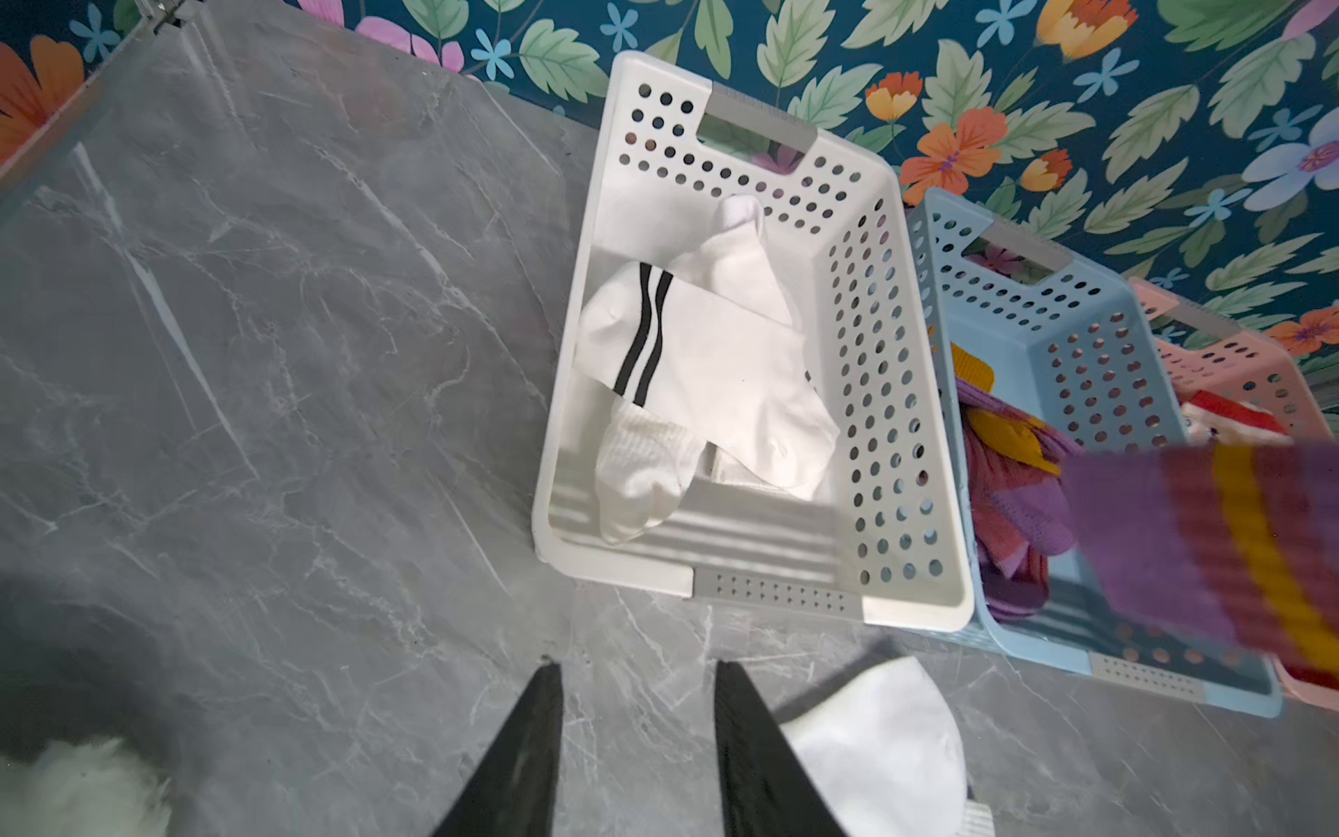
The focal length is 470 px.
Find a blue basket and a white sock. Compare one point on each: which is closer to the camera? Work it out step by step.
Blue basket: pixel (1062, 335), depth ≈ 41.6 cm
White sock: pixel (685, 353), depth ≈ 26.6 cm
Comparison: 26.6 < 41.6
Closer: white sock
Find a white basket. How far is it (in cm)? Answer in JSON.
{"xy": [862, 553], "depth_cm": 28.6}
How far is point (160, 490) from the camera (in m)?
0.208
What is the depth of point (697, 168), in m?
0.342
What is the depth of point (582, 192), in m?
0.350
